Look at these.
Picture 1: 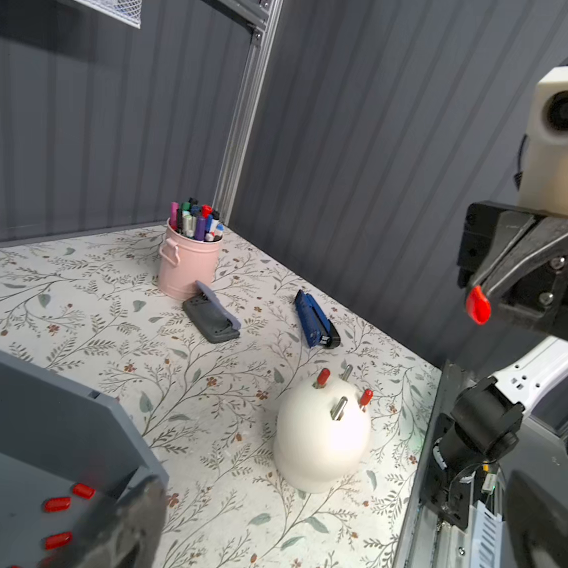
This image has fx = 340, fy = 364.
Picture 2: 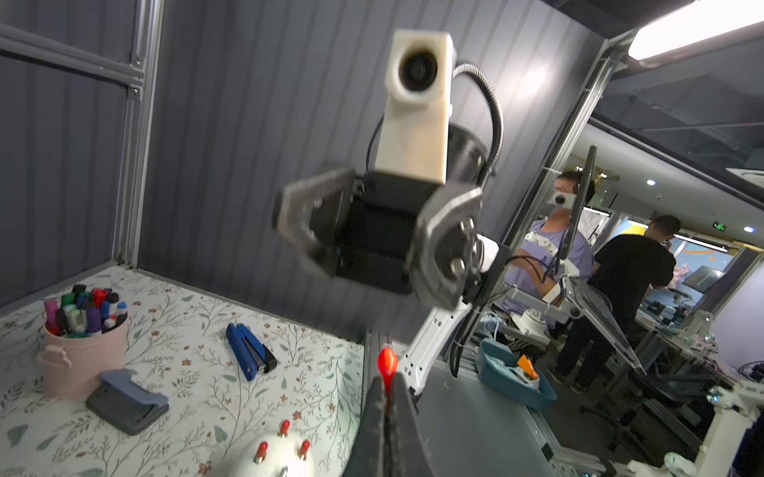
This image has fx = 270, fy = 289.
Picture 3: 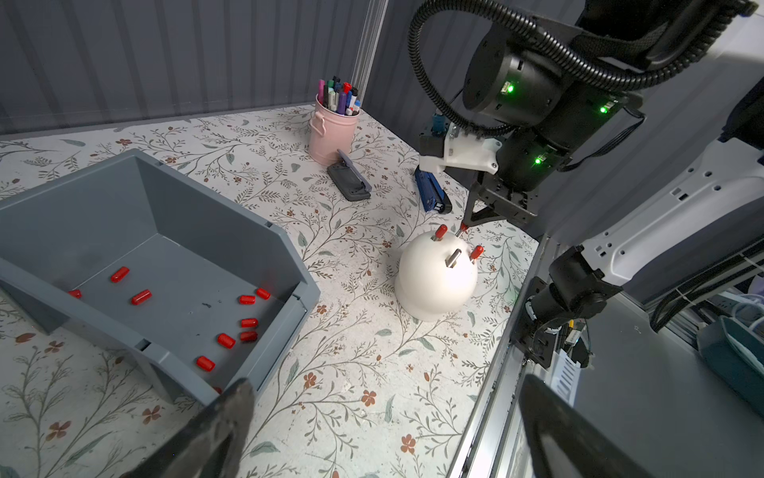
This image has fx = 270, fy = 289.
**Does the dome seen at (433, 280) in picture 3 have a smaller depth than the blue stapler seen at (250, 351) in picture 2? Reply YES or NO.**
YES

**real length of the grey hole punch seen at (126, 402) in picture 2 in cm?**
11.4 cm

